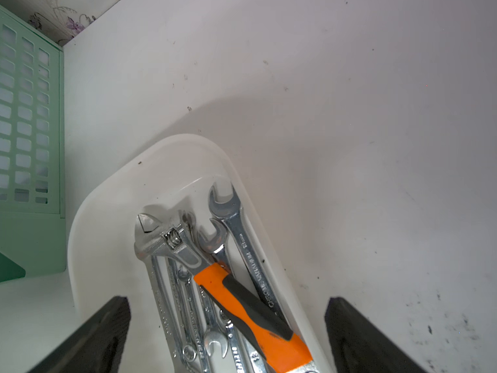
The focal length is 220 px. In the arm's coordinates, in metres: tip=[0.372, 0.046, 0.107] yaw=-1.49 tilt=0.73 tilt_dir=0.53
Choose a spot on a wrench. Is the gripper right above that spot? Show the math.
Wrench: pixel (250, 315)
Where the gripper would land: (265, 269)
Offset right in the image ~ -0.008 m
Offset up in the image ~ -0.026 m
Image right, in the arm's axes = (cos(yaw), sin(yaw)) = (cos(-1.49), sin(-1.49)) = (0.081, -0.997)
Image up, in the arm's axes = (-sin(yaw), cos(yaw)) = (0.997, 0.081)
Move = offset right * image right + offset up * image up = -0.008 * (0.081, -0.997) + (-0.026) * (0.997, 0.081) = (-0.027, 0.006) m
Goal = tip + move = (0.372, 0.046) + (-0.027, 0.006) = (0.345, 0.052) m
Length of the move = sqrt((-0.027)**2 + 0.006**2) = 0.028 m
Lined up (within 0.02 m)? 0.028 >= 0.02, so no
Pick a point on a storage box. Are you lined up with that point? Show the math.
Storage box: pixel (98, 207)
Where the gripper would land: (265, 269)
Offset right in the image ~ -0.144 m
Offset up in the image ~ 0.049 m
Image right, in the arm's axes = (cos(yaw), sin(yaw)) = (cos(-1.49), sin(-1.49)) = (0.081, -0.997)
Image up, in the arm's axes = (-sin(yaw), cos(yaw)) = (0.997, 0.081)
Move = offset right * image right + offset up * image up = -0.144 * (0.081, -0.997) + 0.049 * (0.997, 0.081) = (0.037, 0.148) m
Goal = tip + move = (0.372, 0.046) + (0.037, 0.148) = (0.409, 0.194) m
Length of the move = sqrt(0.037**2 + 0.148**2) = 0.153 m
Lined up (within 0.02 m)? 0.153 >= 0.02, so no
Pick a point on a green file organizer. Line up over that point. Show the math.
Green file organizer: pixel (10, 132)
Where the gripper would land: (265, 269)
Offset right in the image ~ -0.289 m
Offset up in the image ~ 0.134 m
Image right, in the arm's axes = (cos(yaw), sin(yaw)) = (cos(-1.49), sin(-1.49)) = (0.081, -0.997)
Image up, in the arm's axes = (-sin(yaw), cos(yaw)) = (0.997, 0.081)
Move = offset right * image right + offset up * image up = -0.289 * (0.081, -0.997) + 0.134 * (0.997, 0.081) = (0.110, 0.299) m
Goal = tip + move = (0.372, 0.046) + (0.110, 0.299) = (0.482, 0.345) m
Length of the move = sqrt(0.110**2 + 0.299**2) = 0.319 m
Lined up before the move (within 0.02 m)? 0.319 >= 0.02, so no
